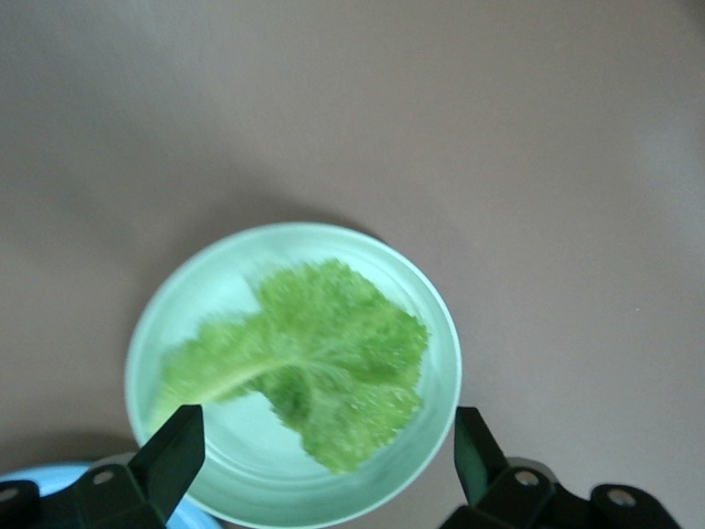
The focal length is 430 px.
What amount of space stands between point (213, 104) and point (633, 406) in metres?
0.368

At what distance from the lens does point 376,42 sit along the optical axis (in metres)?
0.249

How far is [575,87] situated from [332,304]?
208mm

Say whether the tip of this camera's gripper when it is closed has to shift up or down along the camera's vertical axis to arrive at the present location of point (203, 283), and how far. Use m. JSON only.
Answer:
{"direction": "up", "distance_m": 0.054}

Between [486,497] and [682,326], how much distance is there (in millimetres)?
313

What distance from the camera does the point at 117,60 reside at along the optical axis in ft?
0.757

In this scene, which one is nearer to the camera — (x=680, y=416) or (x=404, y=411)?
(x=404, y=411)

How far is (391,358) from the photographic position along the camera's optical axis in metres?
0.272

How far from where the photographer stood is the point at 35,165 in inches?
9.24

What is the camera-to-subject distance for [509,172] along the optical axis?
0.907 ft

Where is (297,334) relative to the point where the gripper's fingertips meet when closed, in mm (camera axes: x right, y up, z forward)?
(-25, 23, 94)

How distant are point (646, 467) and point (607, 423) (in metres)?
0.058

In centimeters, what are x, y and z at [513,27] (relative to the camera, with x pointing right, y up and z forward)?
(9.7, 14.8, 25.9)

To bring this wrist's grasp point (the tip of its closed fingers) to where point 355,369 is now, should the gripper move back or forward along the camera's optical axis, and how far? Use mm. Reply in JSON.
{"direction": "forward", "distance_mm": 103}

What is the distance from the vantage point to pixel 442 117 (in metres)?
0.263

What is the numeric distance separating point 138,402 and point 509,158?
270 mm

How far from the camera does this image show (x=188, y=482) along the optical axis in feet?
0.456

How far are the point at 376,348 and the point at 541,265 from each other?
0.422 feet

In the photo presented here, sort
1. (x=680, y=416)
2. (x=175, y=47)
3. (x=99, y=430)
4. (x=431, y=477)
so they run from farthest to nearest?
(x=680, y=416) > (x=431, y=477) > (x=99, y=430) > (x=175, y=47)

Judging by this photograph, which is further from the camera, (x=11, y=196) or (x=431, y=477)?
(x=431, y=477)

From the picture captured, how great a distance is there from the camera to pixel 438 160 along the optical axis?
268 millimetres

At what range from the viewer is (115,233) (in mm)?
248

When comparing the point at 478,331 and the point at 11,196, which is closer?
the point at 11,196

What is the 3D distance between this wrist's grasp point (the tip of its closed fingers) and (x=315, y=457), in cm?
11.0

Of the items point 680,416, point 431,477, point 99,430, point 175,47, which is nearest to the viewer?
point 175,47

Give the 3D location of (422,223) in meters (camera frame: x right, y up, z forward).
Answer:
(0.043, 0.030, 0.274)

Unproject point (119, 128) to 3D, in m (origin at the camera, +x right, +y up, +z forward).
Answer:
(-0.133, 0.079, 0.237)
